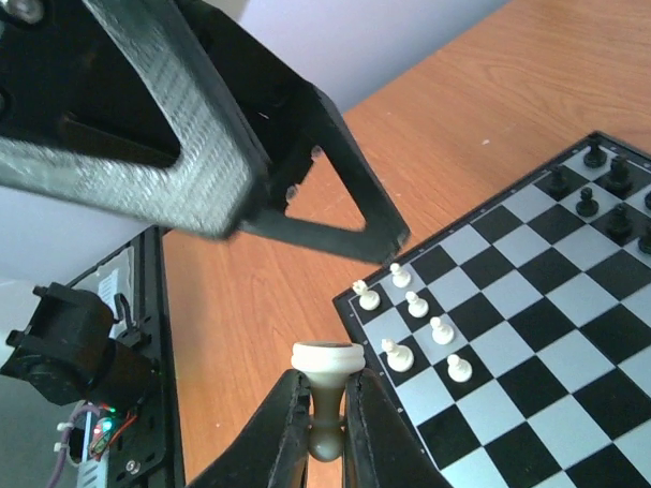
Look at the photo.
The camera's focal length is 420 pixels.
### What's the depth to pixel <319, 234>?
Its depth is about 15.0cm.

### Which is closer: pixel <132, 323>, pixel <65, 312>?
Pixel <65, 312>, I think.

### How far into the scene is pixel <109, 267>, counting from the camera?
It's 66.6cm away.

